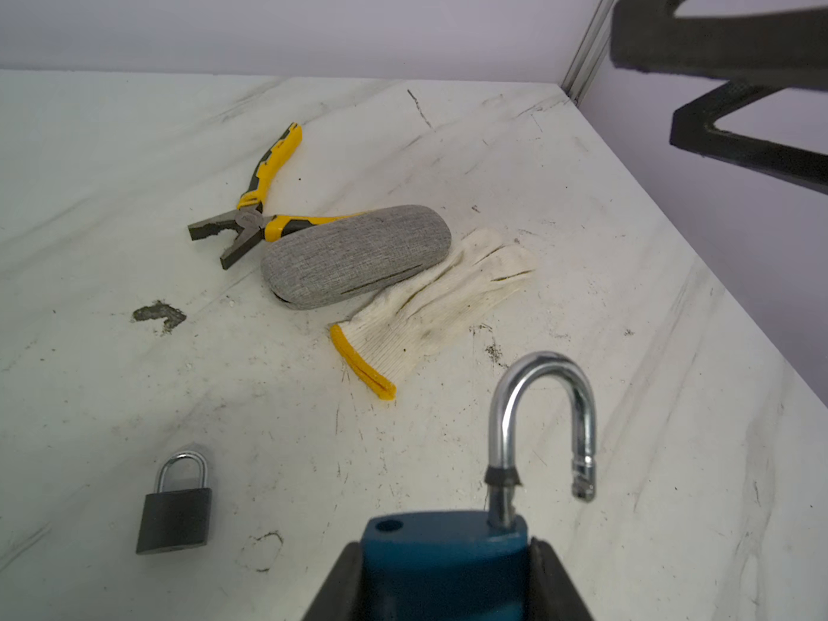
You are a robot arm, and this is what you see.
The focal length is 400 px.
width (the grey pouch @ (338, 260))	6 cm
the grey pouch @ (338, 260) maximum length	16 cm
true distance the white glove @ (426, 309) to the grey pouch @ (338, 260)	8 cm
